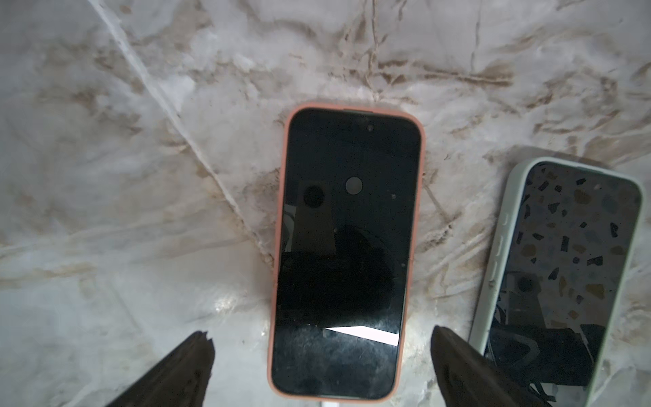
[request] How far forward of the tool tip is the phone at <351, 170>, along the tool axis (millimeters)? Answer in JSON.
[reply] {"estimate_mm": 51}
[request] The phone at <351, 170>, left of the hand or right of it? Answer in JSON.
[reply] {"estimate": "right"}
